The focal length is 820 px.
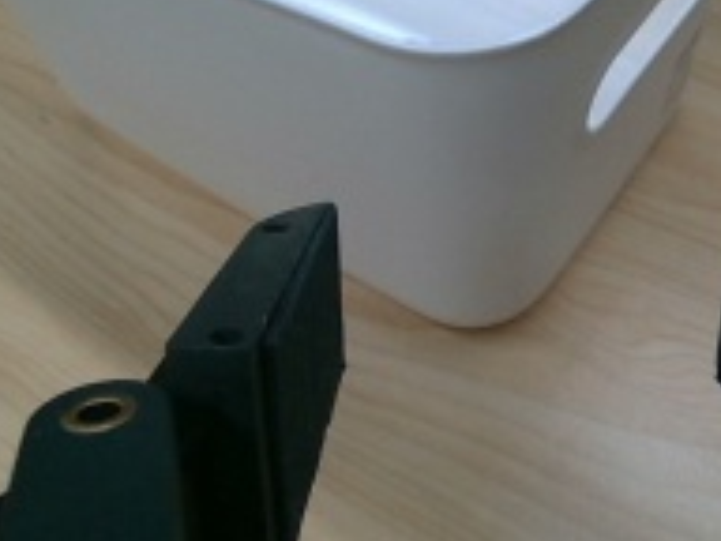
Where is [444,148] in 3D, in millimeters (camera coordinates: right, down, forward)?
(22, -31, 204)

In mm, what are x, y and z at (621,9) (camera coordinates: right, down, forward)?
(66, -66, 197)

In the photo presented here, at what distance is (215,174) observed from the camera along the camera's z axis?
1.048 feet

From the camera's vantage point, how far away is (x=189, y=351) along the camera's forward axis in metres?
0.075

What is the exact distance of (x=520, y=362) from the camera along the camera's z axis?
0.955ft

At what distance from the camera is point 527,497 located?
266 mm

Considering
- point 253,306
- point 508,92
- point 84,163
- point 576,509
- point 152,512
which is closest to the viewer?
point 152,512

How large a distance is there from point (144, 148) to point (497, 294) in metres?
0.165

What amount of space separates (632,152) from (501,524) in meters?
0.141

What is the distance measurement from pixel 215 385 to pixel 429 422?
8.59 inches

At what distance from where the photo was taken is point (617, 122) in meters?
0.252

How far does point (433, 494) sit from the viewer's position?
0.272 meters

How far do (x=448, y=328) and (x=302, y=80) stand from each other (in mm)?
123

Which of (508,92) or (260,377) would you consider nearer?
(260,377)

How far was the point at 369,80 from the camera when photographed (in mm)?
195

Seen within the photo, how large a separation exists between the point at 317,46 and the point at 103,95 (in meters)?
0.159

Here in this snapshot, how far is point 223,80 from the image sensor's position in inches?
9.65

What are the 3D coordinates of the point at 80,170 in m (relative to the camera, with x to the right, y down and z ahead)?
(-0.120, -0.044, 0.373)

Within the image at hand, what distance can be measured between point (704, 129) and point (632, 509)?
168 mm

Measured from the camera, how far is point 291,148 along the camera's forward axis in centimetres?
25.5

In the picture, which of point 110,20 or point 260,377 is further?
point 110,20

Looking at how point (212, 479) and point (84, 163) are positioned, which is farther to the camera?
point (84, 163)

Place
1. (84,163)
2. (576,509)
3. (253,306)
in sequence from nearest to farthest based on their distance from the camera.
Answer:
1. (253,306)
2. (576,509)
3. (84,163)
